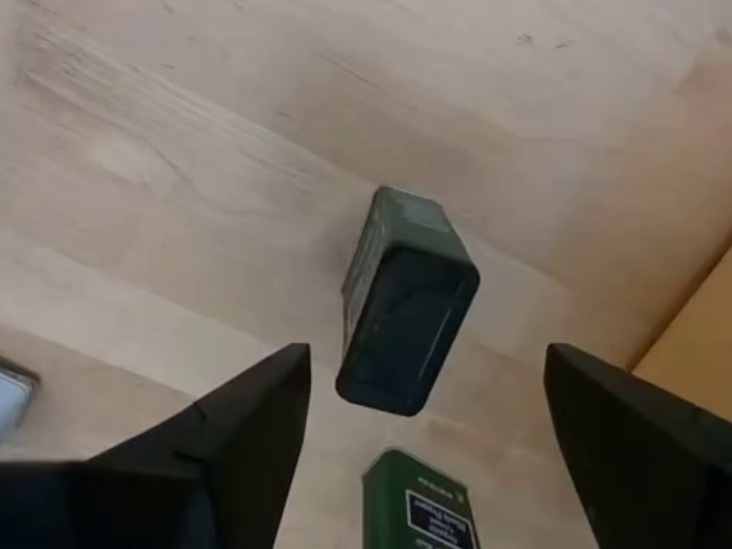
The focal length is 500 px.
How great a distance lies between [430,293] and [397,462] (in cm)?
15.8

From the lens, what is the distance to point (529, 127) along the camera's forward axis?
0.661ft

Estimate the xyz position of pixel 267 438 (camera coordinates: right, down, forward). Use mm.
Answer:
(-15, 25, 77)

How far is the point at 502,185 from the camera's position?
211mm

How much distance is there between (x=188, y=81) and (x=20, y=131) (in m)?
0.073

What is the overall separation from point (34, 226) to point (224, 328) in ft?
0.304

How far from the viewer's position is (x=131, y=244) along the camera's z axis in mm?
222

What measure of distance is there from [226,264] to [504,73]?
0.469ft

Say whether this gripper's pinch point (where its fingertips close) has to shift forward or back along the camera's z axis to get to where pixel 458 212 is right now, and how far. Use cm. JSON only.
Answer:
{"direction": "forward", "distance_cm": 10.7}

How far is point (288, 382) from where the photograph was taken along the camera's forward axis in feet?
0.281

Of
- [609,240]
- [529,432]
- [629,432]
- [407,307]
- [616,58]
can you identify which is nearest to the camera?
[629,432]

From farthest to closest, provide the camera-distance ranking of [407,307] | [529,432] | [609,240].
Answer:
[529,432], [609,240], [407,307]

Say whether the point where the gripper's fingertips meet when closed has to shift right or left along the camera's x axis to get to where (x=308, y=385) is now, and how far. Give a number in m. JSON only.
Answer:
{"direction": "left", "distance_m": 0.026}

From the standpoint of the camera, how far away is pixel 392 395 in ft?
0.485

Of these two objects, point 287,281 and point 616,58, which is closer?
point 616,58

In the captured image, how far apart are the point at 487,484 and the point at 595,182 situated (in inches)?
6.92

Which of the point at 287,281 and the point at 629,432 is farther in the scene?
the point at 287,281

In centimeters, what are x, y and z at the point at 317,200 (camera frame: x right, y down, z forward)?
(-2.1, -3.2, 21.4)

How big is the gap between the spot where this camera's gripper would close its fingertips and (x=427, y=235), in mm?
52

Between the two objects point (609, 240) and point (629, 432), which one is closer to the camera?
point (629, 432)

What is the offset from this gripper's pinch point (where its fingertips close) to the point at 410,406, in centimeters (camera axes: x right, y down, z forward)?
(0.0, 2.1, 4.1)

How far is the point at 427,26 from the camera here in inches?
7.36

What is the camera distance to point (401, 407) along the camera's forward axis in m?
0.150

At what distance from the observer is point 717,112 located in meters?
0.198

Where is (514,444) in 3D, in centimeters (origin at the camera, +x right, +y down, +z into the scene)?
(8.1, 9.3, 26.7)

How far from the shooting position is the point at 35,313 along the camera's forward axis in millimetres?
236

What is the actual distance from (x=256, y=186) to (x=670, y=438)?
0.594ft
